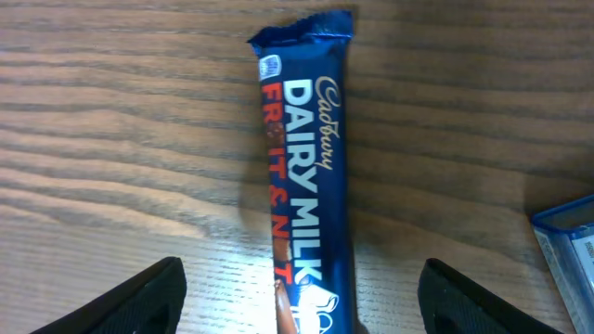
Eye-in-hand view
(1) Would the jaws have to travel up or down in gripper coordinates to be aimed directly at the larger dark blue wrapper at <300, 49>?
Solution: up
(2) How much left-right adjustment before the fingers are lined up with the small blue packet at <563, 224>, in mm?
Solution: right: 90 mm
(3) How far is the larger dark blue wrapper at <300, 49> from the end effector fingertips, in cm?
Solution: approximately 7.6 cm
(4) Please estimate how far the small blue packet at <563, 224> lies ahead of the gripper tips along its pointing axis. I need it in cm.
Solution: approximately 1.2 cm
